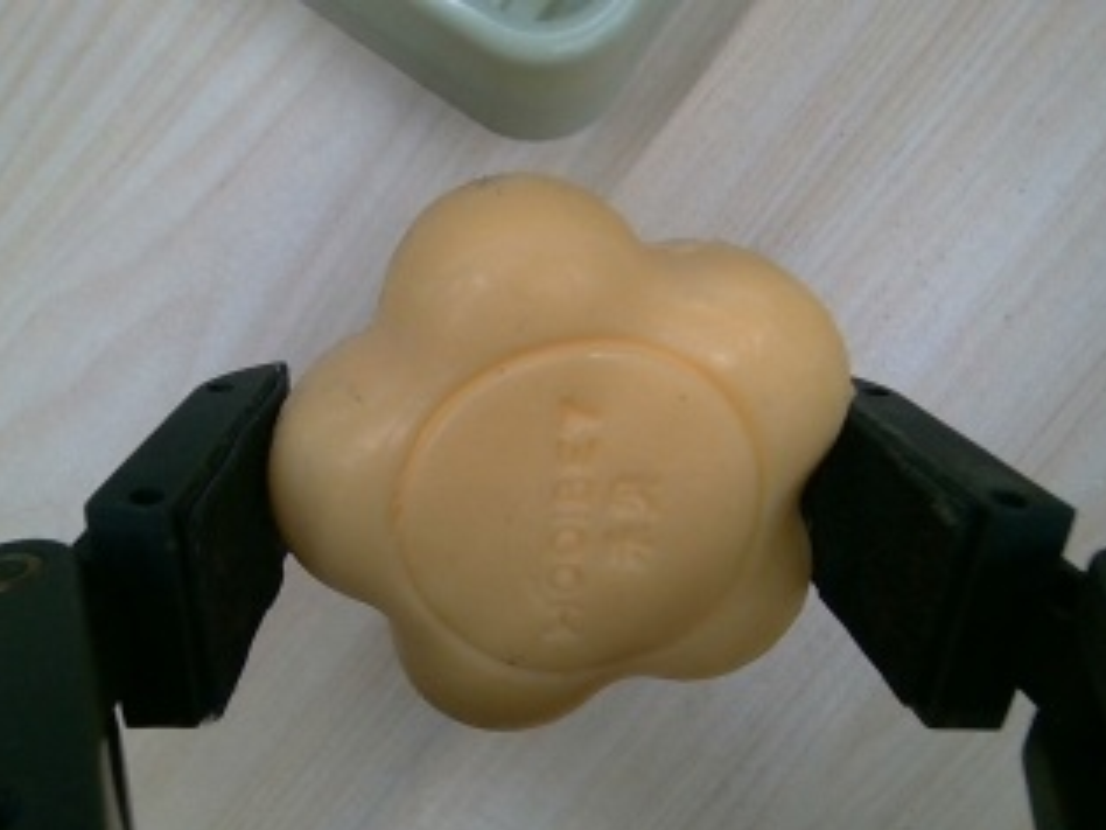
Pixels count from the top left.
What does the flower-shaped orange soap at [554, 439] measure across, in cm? That'd be about 6.3 cm.
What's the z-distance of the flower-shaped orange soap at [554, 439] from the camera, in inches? About 3.0 in.
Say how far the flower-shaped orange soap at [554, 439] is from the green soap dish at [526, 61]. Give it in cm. About 8.7 cm apart.
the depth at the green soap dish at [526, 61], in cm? Its depth is about 13.3 cm.
